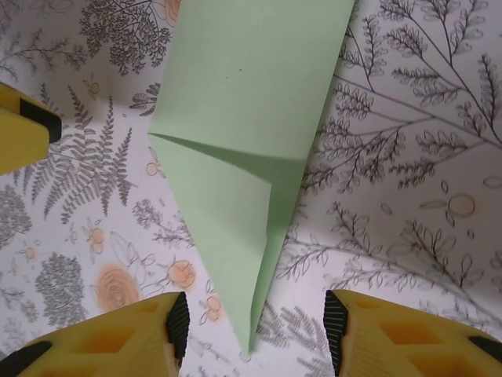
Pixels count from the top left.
Along the approach direction, how far is the green paper at (249,70) past the fingertips?
(1) 15.0cm
(2) 9.8cm
2
In the wrist camera image, what side-to-side and up-down translation aligns the tool tip with the green paper at (249,70)?
(1) left 0.2cm and down 6.0cm
(2) left 0.2cm and up 6.0cm
2
